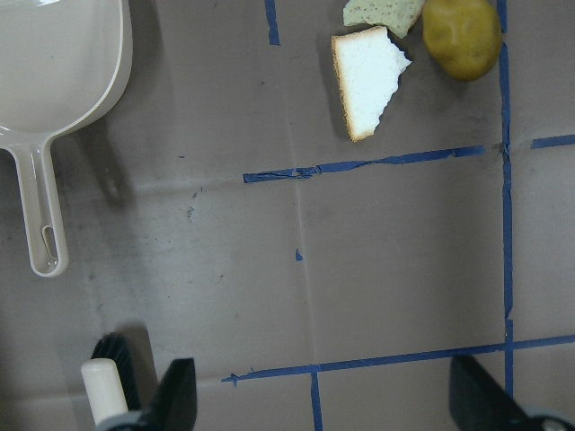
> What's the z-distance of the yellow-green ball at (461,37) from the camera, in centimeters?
approximately 38.2 centimeters
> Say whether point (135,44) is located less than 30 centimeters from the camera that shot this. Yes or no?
no
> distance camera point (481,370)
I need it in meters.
approximately 0.132 meters
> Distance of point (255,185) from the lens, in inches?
approximately 18.1 inches
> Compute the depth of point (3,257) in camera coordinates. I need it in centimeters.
approximately 47.2 centimeters
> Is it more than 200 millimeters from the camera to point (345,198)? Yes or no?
yes
